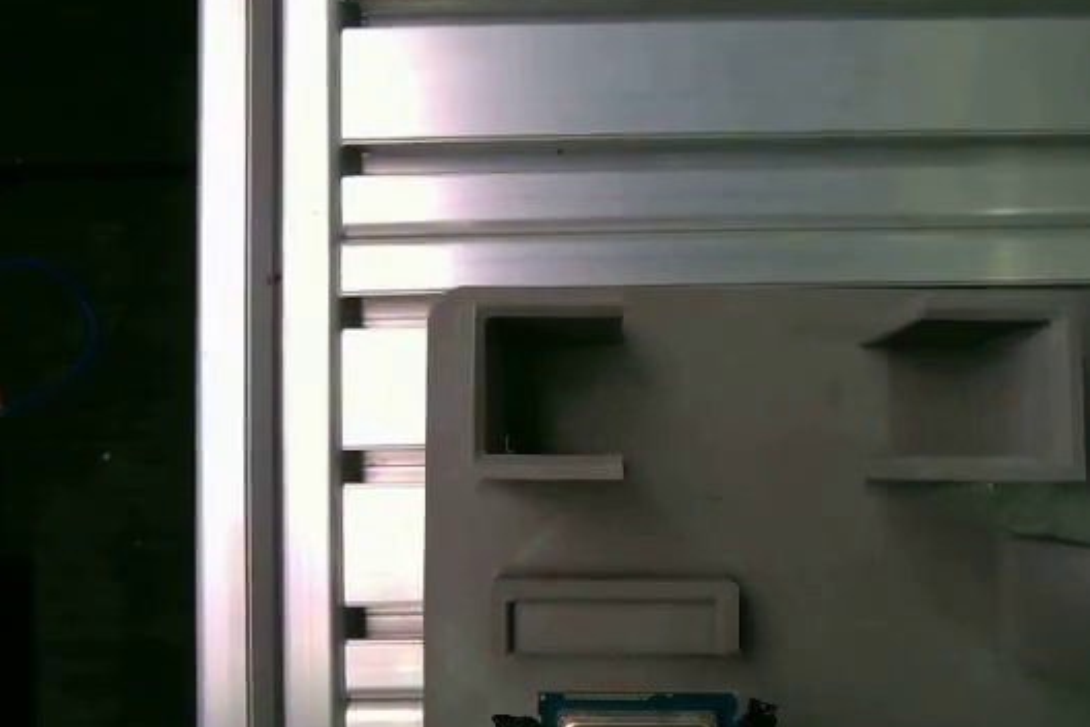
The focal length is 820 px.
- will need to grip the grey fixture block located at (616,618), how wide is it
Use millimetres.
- ~18 mm
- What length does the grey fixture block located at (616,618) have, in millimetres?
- ~56 mm
